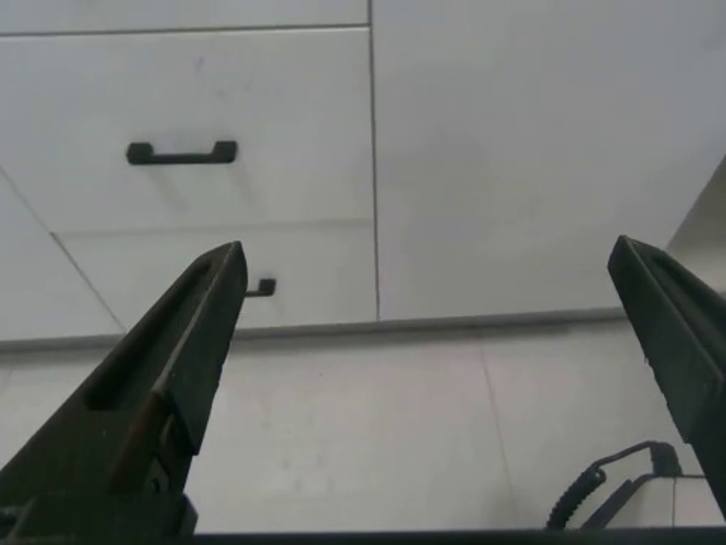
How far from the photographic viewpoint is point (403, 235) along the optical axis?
579 millimetres

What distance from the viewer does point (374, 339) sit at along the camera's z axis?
31.67 inches

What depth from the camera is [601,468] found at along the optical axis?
26.49 inches

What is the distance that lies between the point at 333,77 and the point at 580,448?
60.0 centimetres

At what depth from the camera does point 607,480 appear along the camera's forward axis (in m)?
0.666

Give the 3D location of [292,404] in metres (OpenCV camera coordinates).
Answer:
(-0.104, 0.197, 0.742)

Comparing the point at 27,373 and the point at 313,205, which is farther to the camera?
the point at 27,373

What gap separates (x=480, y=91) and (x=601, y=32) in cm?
10.8

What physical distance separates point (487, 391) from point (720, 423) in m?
0.694

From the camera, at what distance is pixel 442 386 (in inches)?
29.68

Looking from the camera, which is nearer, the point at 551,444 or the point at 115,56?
the point at 115,56

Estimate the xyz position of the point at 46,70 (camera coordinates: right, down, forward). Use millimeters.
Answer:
(-261, -167, 425)

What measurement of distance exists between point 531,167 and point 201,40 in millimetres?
329

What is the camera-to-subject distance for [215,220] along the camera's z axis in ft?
1.845

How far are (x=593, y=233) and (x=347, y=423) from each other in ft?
1.401

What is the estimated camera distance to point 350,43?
0.409 meters

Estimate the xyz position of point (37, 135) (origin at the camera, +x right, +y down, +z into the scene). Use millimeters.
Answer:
(-299, -126, 472)

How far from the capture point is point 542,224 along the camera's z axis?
568 millimetres

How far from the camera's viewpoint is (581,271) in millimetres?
637

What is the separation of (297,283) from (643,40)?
455 mm

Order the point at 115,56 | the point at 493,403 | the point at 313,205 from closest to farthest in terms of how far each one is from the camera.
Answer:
the point at 115,56, the point at 313,205, the point at 493,403

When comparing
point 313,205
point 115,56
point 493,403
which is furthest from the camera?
point 493,403

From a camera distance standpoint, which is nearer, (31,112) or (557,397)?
(31,112)
